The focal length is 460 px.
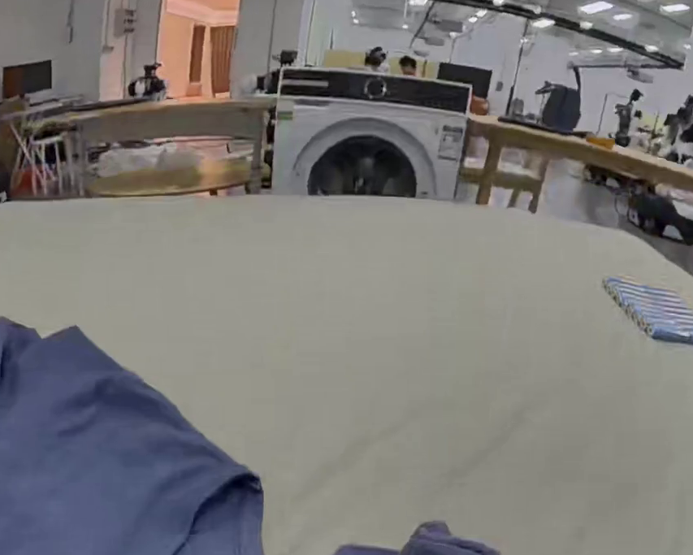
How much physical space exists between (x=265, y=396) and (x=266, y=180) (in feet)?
5.00

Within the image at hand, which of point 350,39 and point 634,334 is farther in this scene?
point 350,39

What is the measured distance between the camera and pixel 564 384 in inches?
15.38

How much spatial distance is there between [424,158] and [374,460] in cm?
129.2

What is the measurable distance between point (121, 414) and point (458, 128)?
133.0cm

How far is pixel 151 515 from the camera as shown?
0.25 meters

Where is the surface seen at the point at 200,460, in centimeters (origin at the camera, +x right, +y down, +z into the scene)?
(-9.9, 11.1, 27.7)

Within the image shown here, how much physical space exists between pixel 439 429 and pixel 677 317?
0.45 m

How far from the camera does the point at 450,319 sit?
0.50 metres

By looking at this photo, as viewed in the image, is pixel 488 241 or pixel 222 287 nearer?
pixel 222 287

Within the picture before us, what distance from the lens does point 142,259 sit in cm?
63.9

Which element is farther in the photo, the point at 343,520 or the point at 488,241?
the point at 488,241

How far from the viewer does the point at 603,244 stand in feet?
2.81

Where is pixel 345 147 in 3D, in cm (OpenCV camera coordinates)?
(-1.5, -42.0, 148.5)

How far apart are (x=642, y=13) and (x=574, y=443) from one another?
9.41m

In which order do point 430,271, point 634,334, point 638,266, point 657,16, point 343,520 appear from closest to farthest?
point 343,520 → point 634,334 → point 430,271 → point 638,266 → point 657,16

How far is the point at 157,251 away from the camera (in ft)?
2.19

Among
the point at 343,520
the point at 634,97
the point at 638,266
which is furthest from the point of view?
the point at 634,97

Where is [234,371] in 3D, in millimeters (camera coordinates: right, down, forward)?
(-101, 79, 399)

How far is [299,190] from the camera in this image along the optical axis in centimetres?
153.7

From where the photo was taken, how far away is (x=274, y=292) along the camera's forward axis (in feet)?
1.79

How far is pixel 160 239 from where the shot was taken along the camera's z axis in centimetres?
72.2

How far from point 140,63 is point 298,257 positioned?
6.65m
